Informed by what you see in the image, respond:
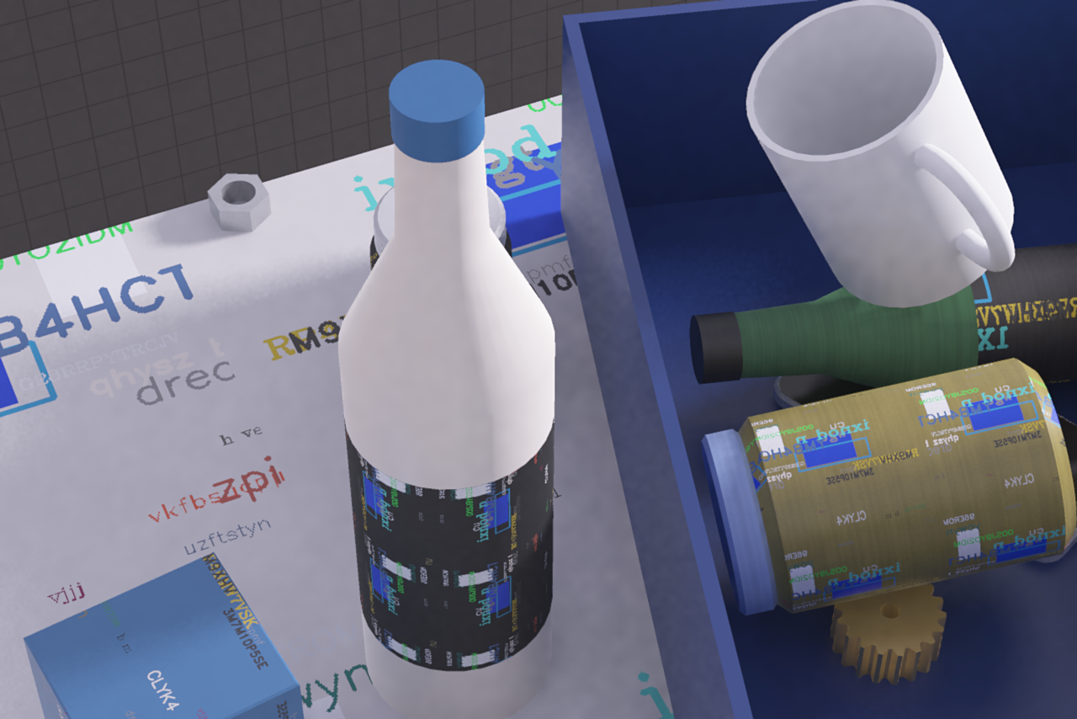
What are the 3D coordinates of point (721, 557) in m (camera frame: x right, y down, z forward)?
(0.077, 0.083, 0.997)

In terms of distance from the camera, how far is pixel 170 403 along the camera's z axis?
105.9 cm

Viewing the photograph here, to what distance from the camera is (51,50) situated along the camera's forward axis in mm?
1279

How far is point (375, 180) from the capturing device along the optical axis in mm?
1157

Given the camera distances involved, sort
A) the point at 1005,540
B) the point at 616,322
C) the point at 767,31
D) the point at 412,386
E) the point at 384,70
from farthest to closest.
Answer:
the point at 384,70 > the point at 767,31 > the point at 616,322 > the point at 1005,540 > the point at 412,386

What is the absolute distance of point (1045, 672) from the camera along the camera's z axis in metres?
0.957

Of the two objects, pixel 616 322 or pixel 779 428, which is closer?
pixel 779 428

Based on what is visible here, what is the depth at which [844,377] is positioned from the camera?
1.025 metres

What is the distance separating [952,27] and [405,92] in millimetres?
417

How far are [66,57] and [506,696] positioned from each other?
1.707ft

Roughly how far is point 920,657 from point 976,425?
105 millimetres

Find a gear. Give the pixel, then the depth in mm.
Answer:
(889, 633), 946 mm

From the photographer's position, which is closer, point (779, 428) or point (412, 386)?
point (412, 386)

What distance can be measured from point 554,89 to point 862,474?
23.74 inches

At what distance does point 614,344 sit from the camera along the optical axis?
1.002 m

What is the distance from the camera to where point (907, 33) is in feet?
3.179

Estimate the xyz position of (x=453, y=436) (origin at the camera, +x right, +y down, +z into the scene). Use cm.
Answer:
(-2.9, 2.6, 81.1)

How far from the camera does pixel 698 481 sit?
1.025 metres

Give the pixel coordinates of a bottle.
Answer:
(905, 337)
